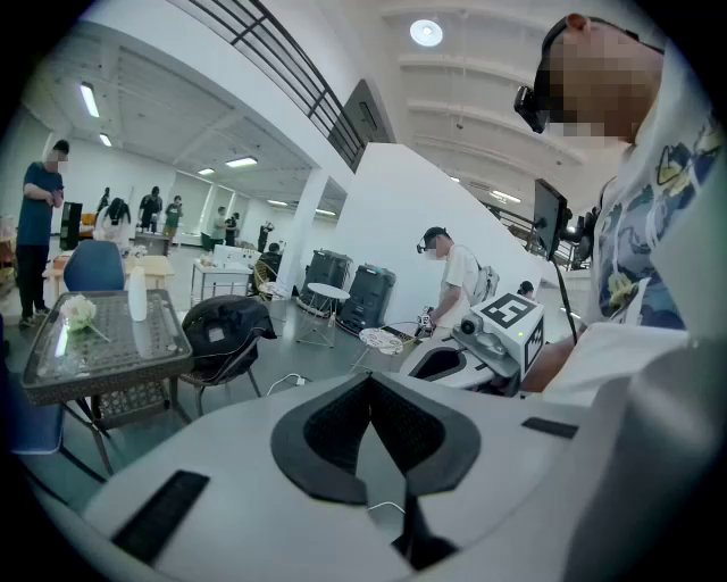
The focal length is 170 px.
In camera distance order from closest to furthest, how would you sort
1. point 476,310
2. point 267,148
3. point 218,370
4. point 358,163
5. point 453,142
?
point 476,310, point 218,370, point 267,148, point 358,163, point 453,142

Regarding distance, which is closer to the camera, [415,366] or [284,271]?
[415,366]

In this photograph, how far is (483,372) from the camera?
0.161 m

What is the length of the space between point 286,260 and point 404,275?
2.072m

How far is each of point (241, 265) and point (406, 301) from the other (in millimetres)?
2721

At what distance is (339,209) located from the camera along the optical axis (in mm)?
4760

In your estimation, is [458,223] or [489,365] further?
[458,223]

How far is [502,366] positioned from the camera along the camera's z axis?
15.5 cm

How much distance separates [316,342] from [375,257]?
187.6cm

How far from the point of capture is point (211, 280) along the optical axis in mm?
1693

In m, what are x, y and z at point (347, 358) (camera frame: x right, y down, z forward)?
(-0.214, 0.797, 1.886)

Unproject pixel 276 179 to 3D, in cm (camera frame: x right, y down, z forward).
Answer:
(-252.8, -314.3, 406.1)

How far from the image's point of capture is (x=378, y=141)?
179.67 inches

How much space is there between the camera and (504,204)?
541.5 centimetres

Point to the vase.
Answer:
[136, 293]

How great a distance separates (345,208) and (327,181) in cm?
66.1

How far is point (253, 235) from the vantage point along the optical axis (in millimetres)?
5694

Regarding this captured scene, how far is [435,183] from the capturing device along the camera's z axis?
2795 mm
